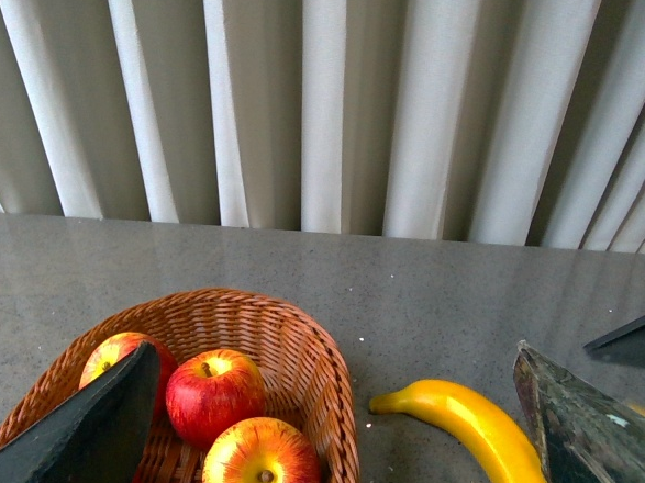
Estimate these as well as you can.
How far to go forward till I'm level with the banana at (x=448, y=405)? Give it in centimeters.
~17.9 centimeters.

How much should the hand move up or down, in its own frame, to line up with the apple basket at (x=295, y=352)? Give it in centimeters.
Down: 19.4 centimeters.

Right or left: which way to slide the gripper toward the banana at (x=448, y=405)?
Right.

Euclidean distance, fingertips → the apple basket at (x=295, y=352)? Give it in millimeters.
~296 millimeters.

